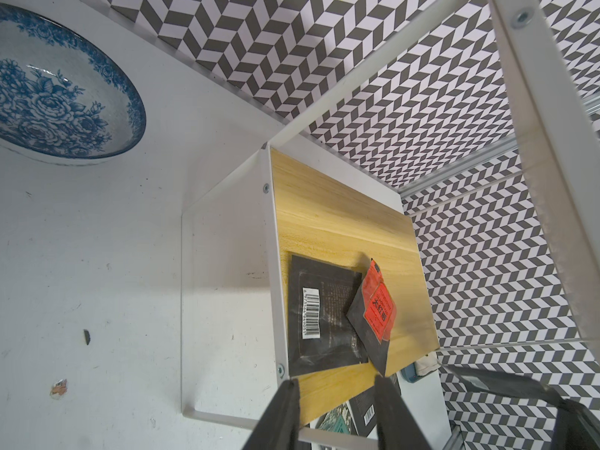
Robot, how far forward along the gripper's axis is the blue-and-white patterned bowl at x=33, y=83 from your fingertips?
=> 19 cm
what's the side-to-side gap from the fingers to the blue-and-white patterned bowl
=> left 25 cm
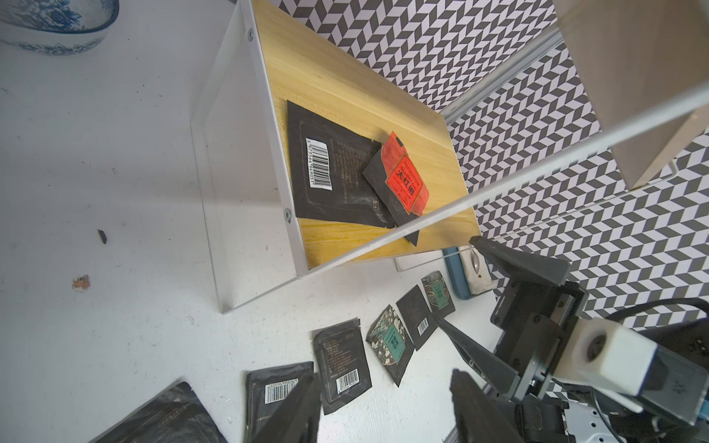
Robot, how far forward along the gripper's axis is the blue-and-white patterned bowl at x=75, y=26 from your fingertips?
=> 18 cm
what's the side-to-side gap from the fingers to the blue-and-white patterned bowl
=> left 23 cm
